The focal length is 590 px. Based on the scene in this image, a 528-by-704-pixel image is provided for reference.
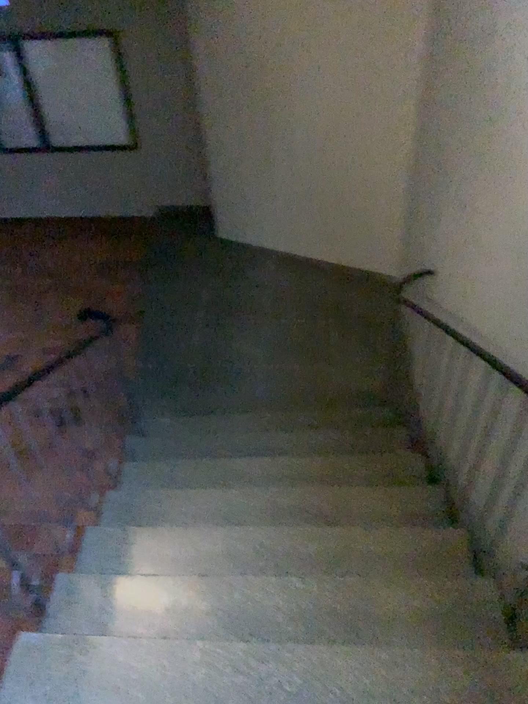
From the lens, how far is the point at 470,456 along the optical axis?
2.78 metres

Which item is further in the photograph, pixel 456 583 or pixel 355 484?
pixel 355 484

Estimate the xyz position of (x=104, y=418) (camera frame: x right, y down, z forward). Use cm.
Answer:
(-120, 56, 445)

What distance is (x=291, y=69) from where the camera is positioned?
181 inches

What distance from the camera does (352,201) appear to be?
4988 mm

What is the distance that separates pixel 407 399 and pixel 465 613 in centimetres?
240

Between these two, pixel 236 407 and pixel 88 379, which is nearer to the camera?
pixel 236 407

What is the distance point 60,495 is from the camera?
4020 mm

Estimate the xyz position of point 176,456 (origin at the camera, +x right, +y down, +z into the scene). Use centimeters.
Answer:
(-50, 65, 338)

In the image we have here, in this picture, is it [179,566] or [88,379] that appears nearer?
[179,566]

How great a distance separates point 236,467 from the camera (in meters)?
3.20

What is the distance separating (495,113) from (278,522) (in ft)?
7.11

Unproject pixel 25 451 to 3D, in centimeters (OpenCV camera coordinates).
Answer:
(-177, 79, 435)

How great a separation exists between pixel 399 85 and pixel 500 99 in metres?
1.77

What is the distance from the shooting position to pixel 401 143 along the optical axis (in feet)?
14.9

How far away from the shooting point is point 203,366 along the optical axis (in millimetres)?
4691

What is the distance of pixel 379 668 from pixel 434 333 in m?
2.70

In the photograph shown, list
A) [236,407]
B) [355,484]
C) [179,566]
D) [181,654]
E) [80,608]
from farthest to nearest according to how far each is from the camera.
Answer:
[236,407] > [355,484] > [179,566] > [80,608] > [181,654]

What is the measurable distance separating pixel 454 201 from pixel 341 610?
2626 mm

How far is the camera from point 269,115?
5.00 meters

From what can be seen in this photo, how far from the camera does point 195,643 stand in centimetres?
188

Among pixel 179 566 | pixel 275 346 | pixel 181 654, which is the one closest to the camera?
pixel 181 654

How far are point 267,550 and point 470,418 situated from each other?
133 cm
